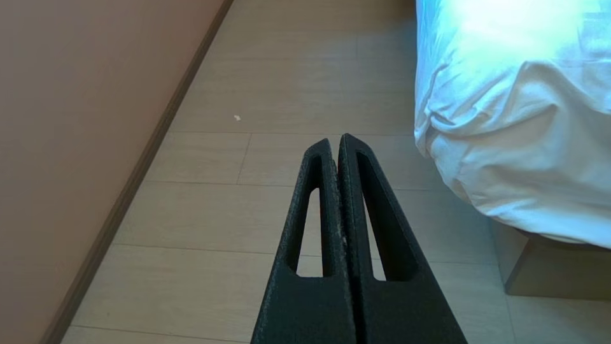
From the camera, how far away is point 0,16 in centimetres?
66.5

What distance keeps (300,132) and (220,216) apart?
34.9 cm

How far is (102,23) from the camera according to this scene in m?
0.93

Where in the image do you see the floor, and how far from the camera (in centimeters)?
(286,62), 146.3 centimeters

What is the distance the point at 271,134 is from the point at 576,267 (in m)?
0.79

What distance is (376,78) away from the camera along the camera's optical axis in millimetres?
1353

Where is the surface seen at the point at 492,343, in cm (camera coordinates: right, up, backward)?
(33.0, -30.4, -73.9)

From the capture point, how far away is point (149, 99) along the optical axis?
113.6cm

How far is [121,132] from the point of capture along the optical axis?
39.84 inches

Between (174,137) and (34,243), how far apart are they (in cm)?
52.6

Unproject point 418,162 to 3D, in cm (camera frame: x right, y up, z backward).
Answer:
(29.0, 2.6, -107.5)

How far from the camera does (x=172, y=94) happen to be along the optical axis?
4.175ft

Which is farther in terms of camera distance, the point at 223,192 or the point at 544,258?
the point at 223,192

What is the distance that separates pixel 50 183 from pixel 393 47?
115.1 centimetres

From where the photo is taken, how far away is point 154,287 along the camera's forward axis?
2.890 feet

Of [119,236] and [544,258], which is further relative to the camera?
[119,236]

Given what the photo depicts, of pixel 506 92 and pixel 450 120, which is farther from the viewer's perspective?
pixel 450 120

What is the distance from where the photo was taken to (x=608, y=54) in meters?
0.42
